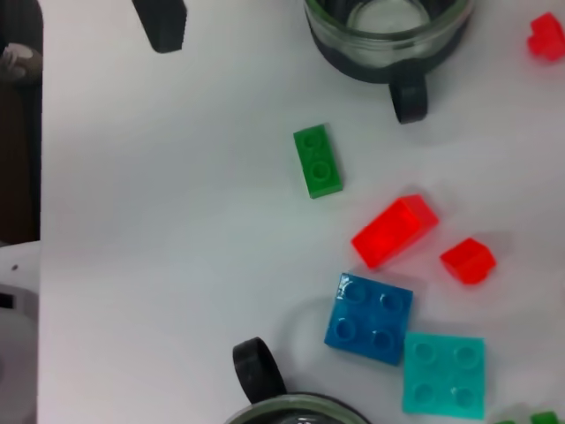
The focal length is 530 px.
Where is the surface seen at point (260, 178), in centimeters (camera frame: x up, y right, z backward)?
(1.8, -1.3, -26.2)

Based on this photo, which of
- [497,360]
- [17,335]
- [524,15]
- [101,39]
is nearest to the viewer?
[497,360]

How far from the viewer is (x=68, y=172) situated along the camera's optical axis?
28.2 centimetres

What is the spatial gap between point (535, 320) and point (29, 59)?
127.3 centimetres

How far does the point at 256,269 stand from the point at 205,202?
4.3cm

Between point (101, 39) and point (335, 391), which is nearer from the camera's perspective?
point (335, 391)

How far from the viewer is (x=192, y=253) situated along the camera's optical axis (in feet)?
0.847

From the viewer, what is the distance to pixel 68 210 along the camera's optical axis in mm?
276

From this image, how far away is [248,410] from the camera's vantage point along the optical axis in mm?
191

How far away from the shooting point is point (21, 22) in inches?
51.81

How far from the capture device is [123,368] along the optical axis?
0.248m

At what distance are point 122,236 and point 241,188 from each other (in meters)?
0.064

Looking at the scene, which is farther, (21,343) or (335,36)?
(21,343)

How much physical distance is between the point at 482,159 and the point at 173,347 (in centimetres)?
16.6

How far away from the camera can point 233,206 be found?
26.1cm

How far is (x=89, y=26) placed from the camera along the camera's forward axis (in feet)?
1.001

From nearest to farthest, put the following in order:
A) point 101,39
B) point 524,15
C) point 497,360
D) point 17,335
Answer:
point 497,360
point 524,15
point 101,39
point 17,335

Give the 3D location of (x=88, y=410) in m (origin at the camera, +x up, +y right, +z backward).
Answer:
(-0.089, -0.090, -0.245)

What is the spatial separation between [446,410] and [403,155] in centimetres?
11.3

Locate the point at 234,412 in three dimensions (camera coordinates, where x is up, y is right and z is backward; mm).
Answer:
(-86, -23, -235)

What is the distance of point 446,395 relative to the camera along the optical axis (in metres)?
0.214

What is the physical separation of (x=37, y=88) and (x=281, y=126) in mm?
1156
